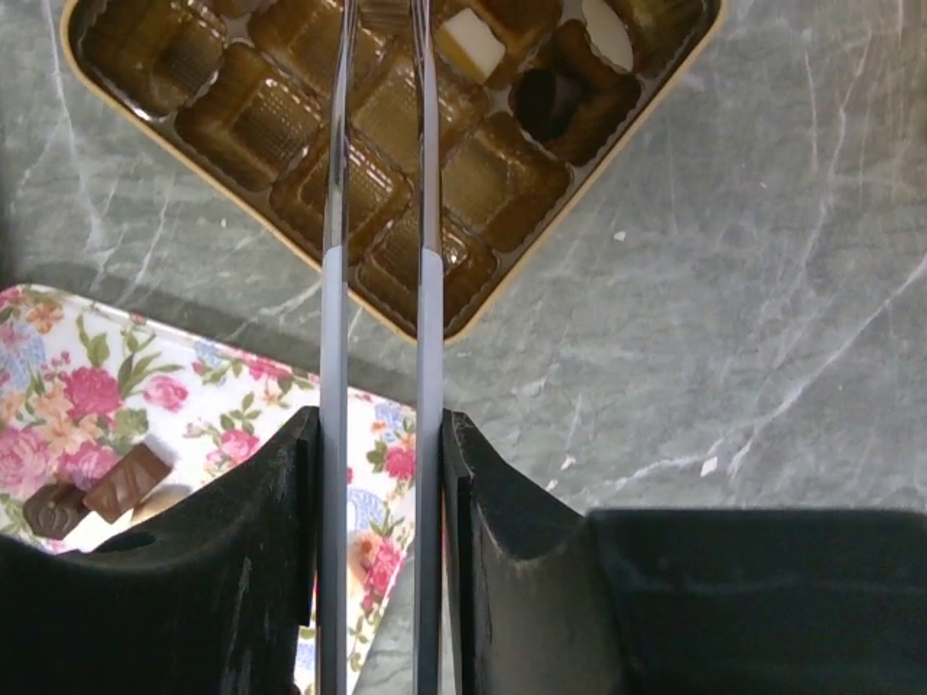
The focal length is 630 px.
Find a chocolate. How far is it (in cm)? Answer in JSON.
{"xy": [55, 510], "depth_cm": 28.6}
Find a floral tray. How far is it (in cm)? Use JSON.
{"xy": [90, 380], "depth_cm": 29.0}
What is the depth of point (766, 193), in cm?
30.6
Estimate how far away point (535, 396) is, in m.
0.316
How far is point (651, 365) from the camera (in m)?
0.318
